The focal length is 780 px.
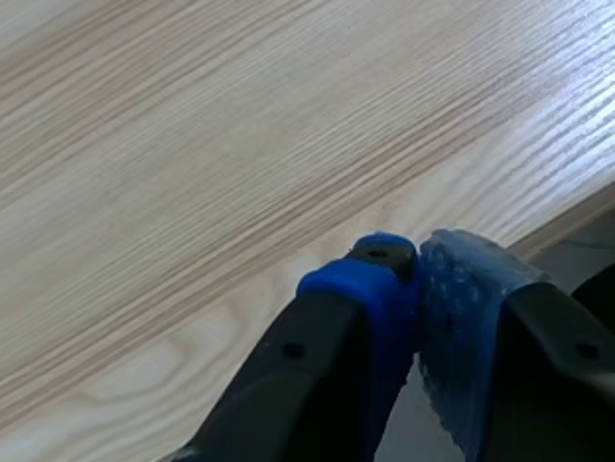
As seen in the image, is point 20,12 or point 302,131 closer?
point 302,131

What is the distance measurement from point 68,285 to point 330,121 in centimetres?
10.6

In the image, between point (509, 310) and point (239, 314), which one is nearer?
point (509, 310)

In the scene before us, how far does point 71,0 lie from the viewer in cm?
34.0

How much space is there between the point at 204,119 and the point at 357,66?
5.9 cm

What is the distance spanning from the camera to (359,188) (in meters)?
0.246

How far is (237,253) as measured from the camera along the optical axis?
0.252m

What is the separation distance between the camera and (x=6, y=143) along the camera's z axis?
0.314 m

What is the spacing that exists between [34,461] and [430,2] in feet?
0.654

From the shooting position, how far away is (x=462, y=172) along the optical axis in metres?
0.236

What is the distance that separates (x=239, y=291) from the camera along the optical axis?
0.805ft

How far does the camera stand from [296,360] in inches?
3.52

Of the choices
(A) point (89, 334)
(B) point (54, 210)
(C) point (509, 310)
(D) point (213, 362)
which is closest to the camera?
(C) point (509, 310)

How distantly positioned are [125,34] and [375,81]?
0.115 meters

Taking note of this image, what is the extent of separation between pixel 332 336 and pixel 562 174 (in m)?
0.151

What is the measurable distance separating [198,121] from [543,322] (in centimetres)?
20.9

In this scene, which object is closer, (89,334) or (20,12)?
(89,334)

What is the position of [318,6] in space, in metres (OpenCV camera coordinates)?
(0.004, -0.083, 0.287)

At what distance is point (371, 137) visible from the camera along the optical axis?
253 mm

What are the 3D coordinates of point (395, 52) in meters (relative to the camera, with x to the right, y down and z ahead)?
(0.030, -0.061, 0.265)

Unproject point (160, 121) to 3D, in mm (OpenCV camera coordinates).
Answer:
(-54, -40, 290)

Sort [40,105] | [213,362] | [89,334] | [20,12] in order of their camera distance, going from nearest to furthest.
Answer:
[213,362]
[89,334]
[40,105]
[20,12]

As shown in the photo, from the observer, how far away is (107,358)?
0.252 metres
